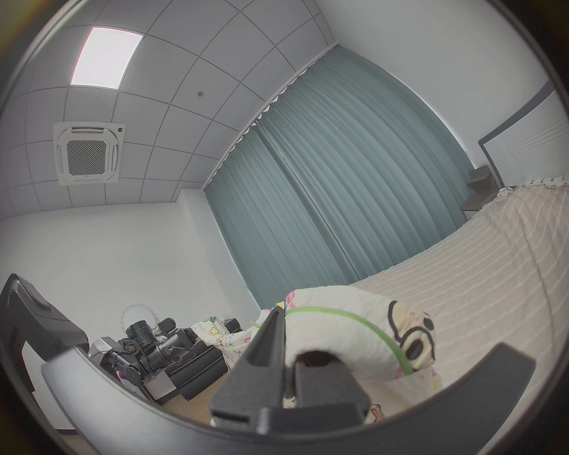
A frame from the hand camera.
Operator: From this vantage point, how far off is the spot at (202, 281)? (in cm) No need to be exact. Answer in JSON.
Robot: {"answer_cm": 227}
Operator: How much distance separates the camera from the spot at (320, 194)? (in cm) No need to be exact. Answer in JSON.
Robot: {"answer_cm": 167}
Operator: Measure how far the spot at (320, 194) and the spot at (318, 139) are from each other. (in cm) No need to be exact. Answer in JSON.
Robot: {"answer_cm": 65}
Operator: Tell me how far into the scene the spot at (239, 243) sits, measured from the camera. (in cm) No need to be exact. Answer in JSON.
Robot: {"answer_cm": 242}
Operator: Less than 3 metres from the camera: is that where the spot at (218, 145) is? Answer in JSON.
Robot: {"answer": true}
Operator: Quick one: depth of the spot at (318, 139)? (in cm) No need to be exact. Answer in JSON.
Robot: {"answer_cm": 160}
